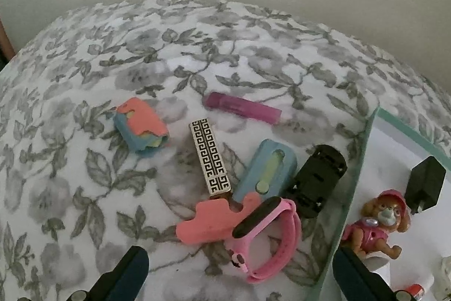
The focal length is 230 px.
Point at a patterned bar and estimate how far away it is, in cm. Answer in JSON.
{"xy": [211, 156], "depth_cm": 19.8}
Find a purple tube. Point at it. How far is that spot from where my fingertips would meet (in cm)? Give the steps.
Where the fingertips would meet: pixel (238, 243), depth ≈ 13.1 cm
Purple tube: pixel (244, 108), depth ≈ 23.1 cm
Ahead = object depth − fingertip depth = 23.1 − 13.1 = 10.0 cm
Right of the fingertips ≈ 0.6 cm
Down from the fingertips ≈ -11.5 cm
Straight-line distance = √(ahead² + right² + down²) = √(10.0² + 0.6² + (-11.5)²) = 15.3 cm
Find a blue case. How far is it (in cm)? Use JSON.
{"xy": [270, 167], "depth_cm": 19.7}
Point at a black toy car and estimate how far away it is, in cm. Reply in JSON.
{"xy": [318, 182], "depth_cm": 18.5}
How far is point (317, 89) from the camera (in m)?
0.26
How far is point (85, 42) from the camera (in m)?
0.31
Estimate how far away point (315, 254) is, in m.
0.18
